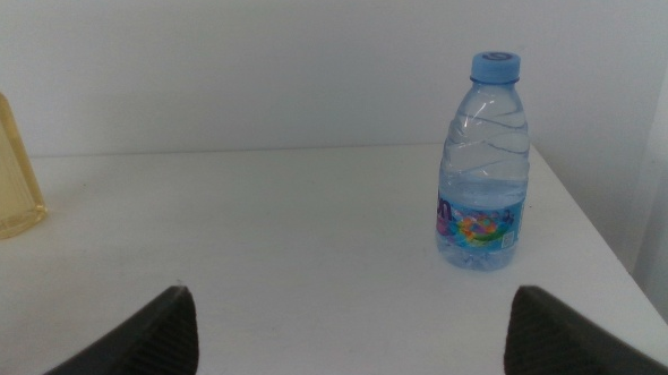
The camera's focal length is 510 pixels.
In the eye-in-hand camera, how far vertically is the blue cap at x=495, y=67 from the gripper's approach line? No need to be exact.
up: 3 centimeters

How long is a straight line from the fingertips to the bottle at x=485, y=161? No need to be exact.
about 27 centimeters

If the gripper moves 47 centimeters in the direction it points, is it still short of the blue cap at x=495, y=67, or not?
no

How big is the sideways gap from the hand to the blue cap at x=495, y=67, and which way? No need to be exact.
right: 10 centimeters

